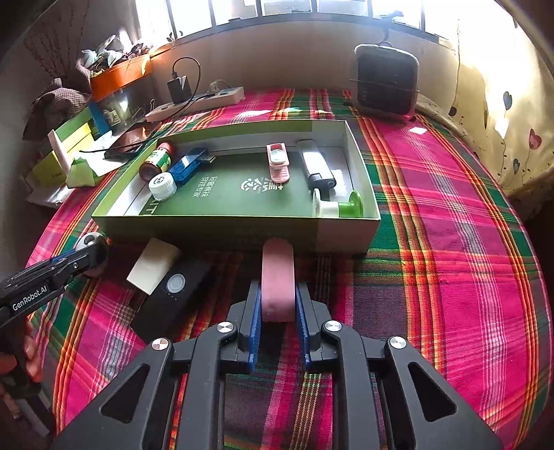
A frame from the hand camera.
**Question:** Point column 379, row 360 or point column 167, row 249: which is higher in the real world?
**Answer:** Point column 379, row 360.

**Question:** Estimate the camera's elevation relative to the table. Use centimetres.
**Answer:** 12.3 cm.

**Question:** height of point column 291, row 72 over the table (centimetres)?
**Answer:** 4.0 cm.

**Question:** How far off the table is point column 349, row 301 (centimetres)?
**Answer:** 0.0 cm.

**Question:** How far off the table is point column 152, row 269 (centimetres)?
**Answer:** 1.8 cm.

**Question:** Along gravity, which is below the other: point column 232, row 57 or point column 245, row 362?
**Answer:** Point column 245, row 362.

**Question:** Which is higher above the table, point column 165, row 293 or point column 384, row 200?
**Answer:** Point column 165, row 293.

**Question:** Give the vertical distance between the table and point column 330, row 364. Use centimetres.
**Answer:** 4.0 cm.

